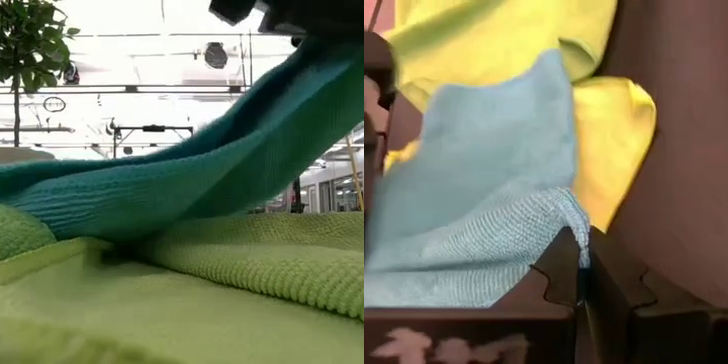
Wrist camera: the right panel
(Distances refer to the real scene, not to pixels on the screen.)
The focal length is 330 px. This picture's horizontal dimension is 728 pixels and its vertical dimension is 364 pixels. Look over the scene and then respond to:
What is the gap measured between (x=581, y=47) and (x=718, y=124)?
136 millimetres

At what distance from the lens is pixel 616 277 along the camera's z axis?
0.228 ft

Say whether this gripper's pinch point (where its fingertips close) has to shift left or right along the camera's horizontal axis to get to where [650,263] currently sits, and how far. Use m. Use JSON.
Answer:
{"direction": "right", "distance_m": 0.058}

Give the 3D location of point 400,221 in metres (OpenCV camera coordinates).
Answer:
(-0.089, 0.024, 0.198)

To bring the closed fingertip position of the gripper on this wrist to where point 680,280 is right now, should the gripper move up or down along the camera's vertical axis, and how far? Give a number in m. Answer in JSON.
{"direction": "down", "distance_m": 0.042}

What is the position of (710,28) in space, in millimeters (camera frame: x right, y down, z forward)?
(129, -120, 256)

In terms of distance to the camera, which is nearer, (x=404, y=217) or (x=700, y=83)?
(x=404, y=217)

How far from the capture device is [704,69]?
0.25m

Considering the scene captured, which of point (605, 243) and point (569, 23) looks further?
point (569, 23)

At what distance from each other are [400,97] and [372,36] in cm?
27.2

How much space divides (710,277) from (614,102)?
0.474 ft

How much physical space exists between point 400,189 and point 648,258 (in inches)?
6.62

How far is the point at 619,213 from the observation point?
0.23 m

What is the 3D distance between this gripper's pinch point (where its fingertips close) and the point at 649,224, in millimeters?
128

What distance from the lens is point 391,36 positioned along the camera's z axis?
15.29 inches

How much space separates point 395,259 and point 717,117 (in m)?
0.23

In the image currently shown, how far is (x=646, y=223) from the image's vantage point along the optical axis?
8.80 inches

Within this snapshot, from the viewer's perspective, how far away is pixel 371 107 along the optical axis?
0.42m

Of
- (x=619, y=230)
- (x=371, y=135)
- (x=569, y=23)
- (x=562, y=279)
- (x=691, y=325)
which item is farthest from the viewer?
(x=569, y=23)

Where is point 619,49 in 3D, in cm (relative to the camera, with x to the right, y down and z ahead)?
(6.4, -11.6, 28.7)

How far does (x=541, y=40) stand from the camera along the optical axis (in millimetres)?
327

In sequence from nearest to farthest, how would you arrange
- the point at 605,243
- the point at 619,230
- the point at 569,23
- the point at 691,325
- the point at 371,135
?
the point at 691,325 < the point at 605,243 < the point at 371,135 < the point at 619,230 < the point at 569,23

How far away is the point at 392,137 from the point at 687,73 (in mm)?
318

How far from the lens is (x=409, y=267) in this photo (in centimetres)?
17.5

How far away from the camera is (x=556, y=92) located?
0.26 metres

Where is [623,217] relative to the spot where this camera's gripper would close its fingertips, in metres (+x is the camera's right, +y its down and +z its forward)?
(0.044, 0.006, 0.123)

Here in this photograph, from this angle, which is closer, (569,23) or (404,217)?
(404,217)
